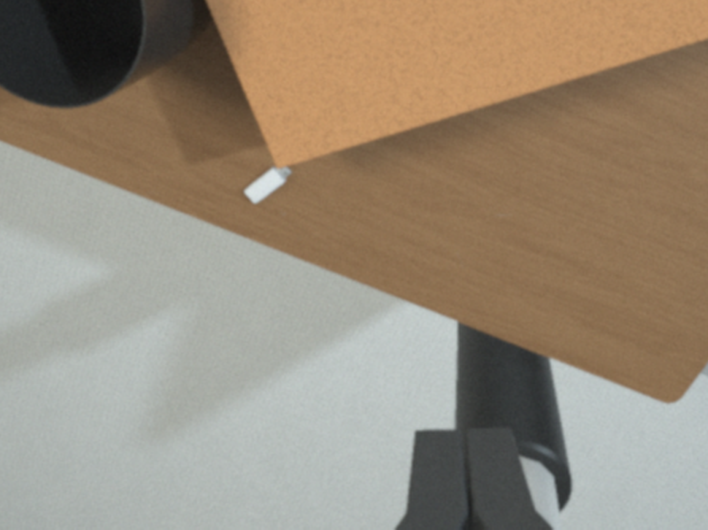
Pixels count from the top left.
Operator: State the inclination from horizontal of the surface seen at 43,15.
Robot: Roughly 87 degrees.
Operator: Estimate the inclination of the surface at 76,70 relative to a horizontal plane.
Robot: Roughly 88 degrees.
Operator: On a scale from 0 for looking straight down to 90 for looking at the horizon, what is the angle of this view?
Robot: Roughly 28 degrees.
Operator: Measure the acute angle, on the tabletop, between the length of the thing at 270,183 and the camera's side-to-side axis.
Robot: Roughly 40 degrees.
